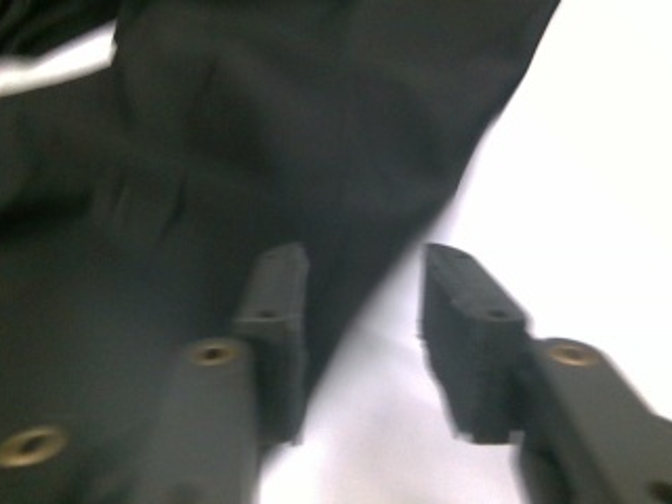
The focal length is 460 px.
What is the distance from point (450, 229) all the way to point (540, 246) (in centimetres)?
3.5

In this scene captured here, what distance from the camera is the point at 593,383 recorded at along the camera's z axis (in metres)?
0.06

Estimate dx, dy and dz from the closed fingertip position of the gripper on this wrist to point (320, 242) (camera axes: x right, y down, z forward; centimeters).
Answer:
(-1.0, -0.9, 2.2)

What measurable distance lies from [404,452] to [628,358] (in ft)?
0.23

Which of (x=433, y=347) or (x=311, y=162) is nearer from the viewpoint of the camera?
(x=433, y=347)

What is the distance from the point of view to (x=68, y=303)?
0.452 ft

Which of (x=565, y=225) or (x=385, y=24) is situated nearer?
(x=565, y=225)

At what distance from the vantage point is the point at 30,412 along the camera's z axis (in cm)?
11.3

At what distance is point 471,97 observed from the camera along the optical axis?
0.17 meters

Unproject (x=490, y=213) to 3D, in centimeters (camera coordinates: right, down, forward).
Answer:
(4.9, -1.2, 14.6)

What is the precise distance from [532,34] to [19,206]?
218mm

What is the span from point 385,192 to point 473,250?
3.3 cm

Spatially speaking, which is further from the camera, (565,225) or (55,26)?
(55,26)

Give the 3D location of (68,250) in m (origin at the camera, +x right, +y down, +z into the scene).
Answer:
(-0.093, 0.000, 0.154)

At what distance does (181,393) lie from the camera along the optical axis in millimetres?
61

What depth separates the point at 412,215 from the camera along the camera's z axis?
141 millimetres

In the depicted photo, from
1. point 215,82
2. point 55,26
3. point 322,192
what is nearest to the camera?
point 322,192

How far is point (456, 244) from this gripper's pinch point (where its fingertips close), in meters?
0.04

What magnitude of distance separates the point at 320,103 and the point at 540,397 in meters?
0.14

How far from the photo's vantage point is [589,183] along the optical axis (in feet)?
0.53

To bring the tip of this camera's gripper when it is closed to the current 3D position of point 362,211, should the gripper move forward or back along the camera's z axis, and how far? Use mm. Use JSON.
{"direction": "forward", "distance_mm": 28}

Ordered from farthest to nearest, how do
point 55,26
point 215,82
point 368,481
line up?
point 55,26
point 215,82
point 368,481

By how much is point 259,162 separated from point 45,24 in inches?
6.53

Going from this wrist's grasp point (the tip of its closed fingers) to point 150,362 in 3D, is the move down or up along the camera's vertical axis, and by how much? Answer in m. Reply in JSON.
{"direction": "down", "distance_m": 0.023}

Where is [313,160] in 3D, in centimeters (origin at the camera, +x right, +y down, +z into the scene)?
(-0.8, -3.2, 16.1)

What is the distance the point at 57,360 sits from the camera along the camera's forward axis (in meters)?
0.12

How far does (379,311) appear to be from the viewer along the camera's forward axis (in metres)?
0.12
